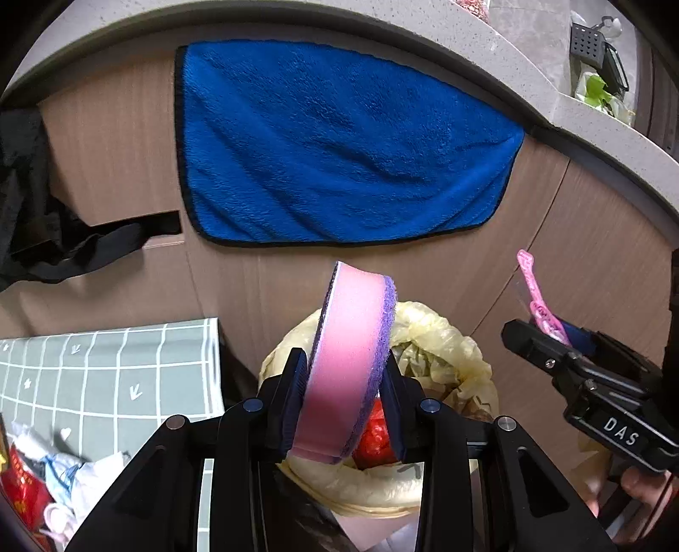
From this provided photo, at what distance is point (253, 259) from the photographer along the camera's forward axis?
229mm

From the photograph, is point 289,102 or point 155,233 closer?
point 289,102

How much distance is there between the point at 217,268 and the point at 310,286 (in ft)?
0.329

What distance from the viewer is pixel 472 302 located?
0.416 metres

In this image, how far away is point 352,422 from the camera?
96mm

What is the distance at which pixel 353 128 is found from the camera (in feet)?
0.553

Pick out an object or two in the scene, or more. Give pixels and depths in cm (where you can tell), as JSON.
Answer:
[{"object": "black bag", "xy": [25, 191]}, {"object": "wrapper", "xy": [537, 297], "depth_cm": 14.7}, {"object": "green checked cloth", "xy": [106, 374]}, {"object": "yellow bag", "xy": [446, 352], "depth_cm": 27.5}, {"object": "blue towel", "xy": [339, 144], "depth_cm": 17.5}]

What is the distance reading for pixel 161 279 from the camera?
0.203 meters

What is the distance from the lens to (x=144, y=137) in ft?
0.400

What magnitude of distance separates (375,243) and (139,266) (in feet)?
0.758

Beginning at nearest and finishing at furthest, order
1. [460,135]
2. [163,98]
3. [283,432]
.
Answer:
[283,432] < [163,98] < [460,135]

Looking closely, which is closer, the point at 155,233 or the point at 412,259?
the point at 155,233

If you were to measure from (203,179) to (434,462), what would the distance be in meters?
0.197

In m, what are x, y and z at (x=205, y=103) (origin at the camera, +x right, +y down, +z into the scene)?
(-0.085, -0.116, 0.118)

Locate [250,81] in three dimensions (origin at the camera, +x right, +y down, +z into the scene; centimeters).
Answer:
(-5.7, -13.1, 12.1)

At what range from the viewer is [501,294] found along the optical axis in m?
0.357

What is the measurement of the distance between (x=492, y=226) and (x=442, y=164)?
17.0 centimetres

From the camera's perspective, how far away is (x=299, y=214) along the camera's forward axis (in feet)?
0.662
